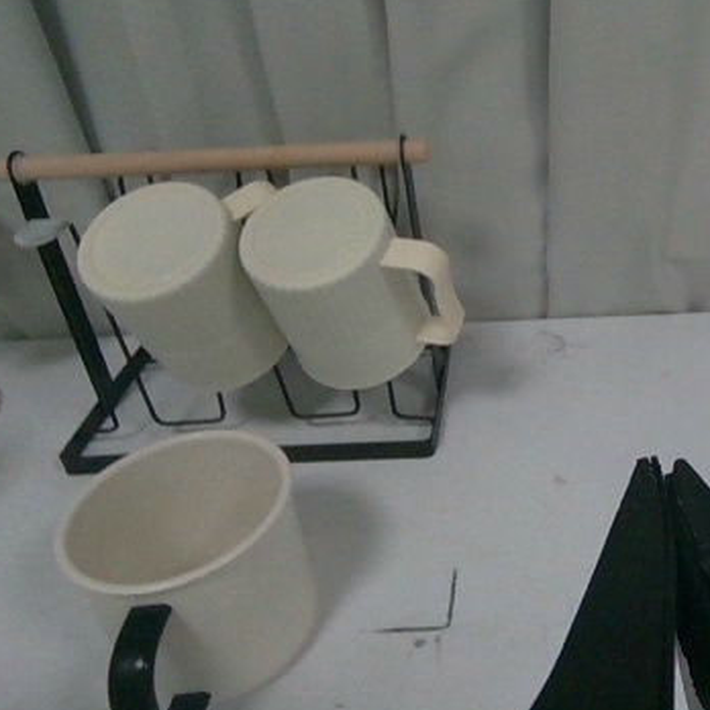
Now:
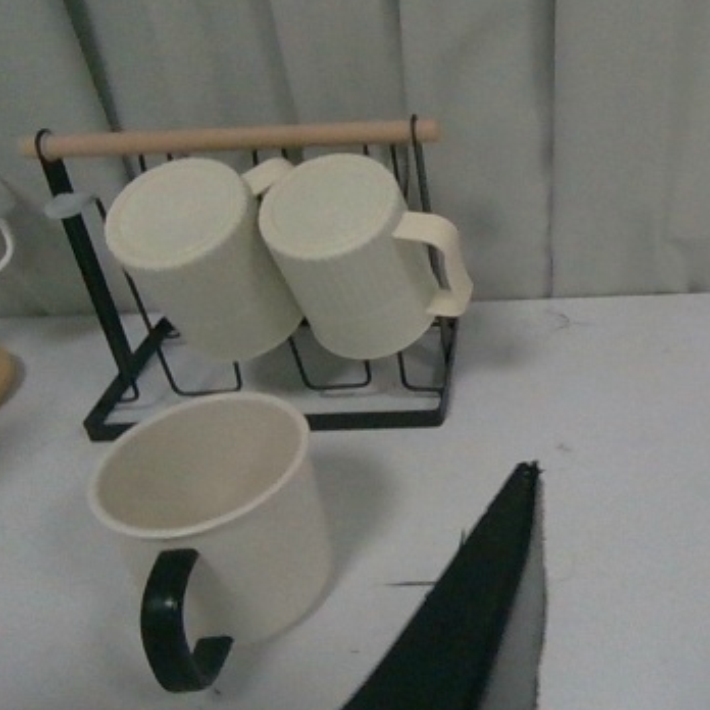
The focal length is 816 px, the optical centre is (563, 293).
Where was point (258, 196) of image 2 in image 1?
[239, 222]
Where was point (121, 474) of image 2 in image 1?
[90, 523]
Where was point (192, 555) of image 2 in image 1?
[165, 612]
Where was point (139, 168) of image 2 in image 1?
[118, 190]
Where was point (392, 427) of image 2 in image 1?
[382, 458]
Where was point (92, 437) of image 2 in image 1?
[69, 470]
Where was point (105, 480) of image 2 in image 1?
[73, 530]
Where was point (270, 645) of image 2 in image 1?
[250, 700]
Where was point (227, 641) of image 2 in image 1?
[204, 698]
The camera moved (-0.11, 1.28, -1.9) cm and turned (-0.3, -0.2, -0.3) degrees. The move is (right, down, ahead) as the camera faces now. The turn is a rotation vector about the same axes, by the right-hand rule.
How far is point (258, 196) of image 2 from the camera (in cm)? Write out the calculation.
Match in image 1: (239, 222)
Lens distortion: small
Corrected for the turn = (239, 222) rotated by (0.3, 0.2, 0.3) degrees = (243, 216)
Disparity in y = 216 − 196 = 20 px
Pixels from centre = 216 − 293 = -77 px
Depth = (focal length × move down − pixels from centre × move ahead) / disparity = (816 × 1.28 − (-77) × (-1.9)) / 20 = (1044.48 − 146.3) / 20 = 898.18 / 20 = 44.9 cm
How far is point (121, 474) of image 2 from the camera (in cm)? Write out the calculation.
Match in image 1: (90, 523)
Lens distortion: small
Corrected for the turn = (90, 523) rotated by (0.3, 0.2, 0.3) degrees = (93, 515)
Disparity in y = 515 − 474 = 41 px
Pixels from centre = 515 − 293 = 222 px
Depth = (focal length × move down − pixels from centre × move ahead) / disparity = (816 × 1.28 − 222 × (-1.9)) / 41 = (1044.48 − (-421.8)) / 41 = 1466.28 / 41 = 35.8 cm
